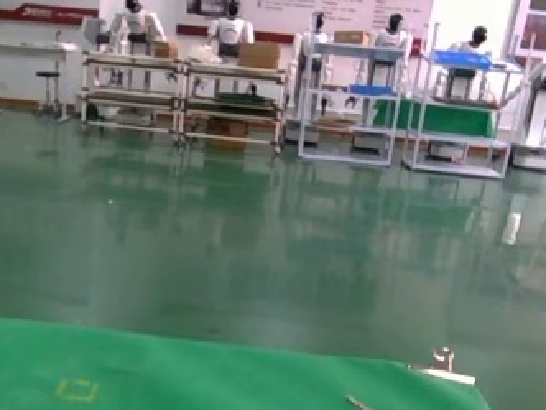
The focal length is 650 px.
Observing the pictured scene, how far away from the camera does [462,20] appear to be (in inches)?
230.21

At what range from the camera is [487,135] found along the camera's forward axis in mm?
5440

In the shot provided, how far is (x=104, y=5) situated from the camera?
5869mm

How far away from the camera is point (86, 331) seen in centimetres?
74.6

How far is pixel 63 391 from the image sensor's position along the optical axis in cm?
60.6

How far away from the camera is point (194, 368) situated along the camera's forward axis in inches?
27.33

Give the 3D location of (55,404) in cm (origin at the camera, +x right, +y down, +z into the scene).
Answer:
(-20.7, 18.9, 58.1)

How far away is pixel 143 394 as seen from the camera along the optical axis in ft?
2.035

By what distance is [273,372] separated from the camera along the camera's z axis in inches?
27.91

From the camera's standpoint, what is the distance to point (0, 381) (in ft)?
1.990
